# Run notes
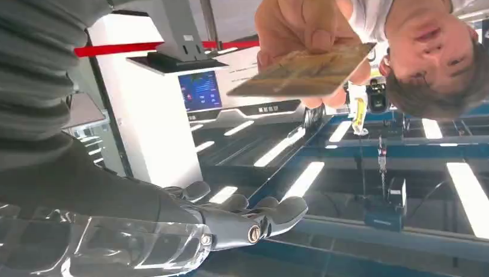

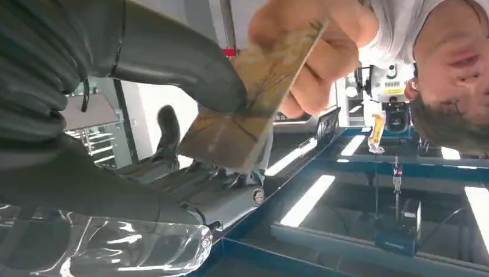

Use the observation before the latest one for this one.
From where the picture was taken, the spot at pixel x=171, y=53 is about 137 cm away.
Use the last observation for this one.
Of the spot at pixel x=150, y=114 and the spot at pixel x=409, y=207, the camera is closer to the spot at pixel x=409, y=207.
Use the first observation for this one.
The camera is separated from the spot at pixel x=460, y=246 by 183 cm.
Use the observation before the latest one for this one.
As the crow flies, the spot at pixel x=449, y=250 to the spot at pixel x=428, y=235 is 15 cm.
